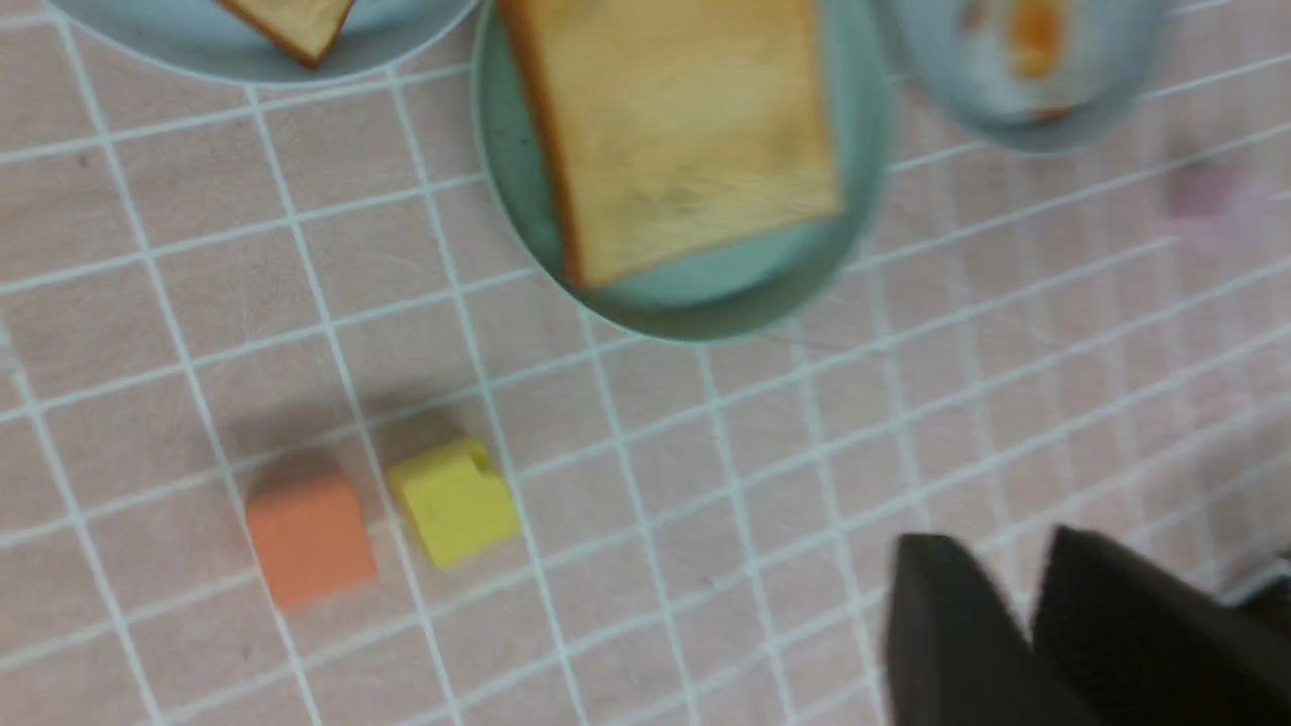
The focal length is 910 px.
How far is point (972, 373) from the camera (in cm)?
49.8
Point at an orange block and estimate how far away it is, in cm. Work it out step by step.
Pixel: (311, 542)
Edges: (293, 484), (329, 594)
Size in pixels = sqrt((329 - 293)^2 + (594 - 484)^2) = 116 px
Actual size ≈ 4.1 cm
Depth = focal length * actual size / size in pixels = 910 * 4.1 / 116 = 32.2 cm
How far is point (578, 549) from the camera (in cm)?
40.0
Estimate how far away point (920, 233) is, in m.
0.48
